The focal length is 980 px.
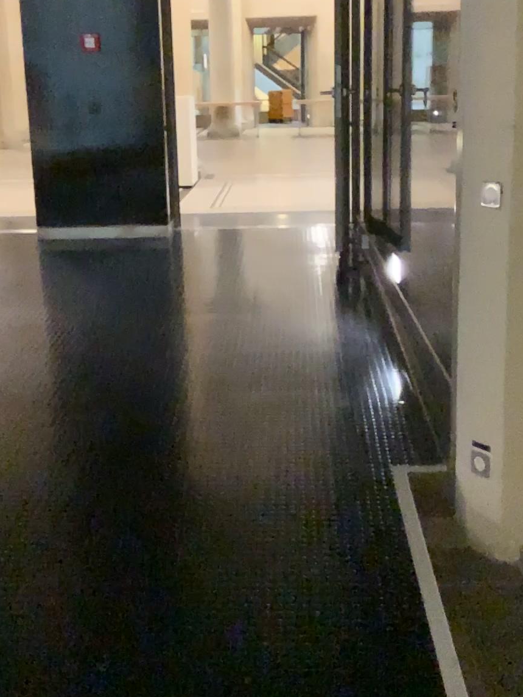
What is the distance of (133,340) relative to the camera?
16.2 feet

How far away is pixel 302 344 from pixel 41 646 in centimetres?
245

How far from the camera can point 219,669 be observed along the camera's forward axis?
249 cm

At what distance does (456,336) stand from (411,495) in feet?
1.87

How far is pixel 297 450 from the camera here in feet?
12.2

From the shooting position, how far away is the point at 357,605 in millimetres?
2750

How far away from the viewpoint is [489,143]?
3.01m

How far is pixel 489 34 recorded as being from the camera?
2915 mm

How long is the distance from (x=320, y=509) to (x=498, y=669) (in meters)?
0.82

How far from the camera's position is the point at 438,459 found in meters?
3.61

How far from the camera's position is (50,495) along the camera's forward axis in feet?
11.1

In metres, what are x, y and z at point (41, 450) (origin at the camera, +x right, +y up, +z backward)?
(-0.84, -0.39, -3.74)

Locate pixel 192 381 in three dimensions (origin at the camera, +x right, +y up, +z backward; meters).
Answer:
(-0.31, -0.15, -4.38)

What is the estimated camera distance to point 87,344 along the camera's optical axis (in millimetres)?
4880

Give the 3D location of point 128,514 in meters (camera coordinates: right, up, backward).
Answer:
(-0.44, -0.55, -3.27)
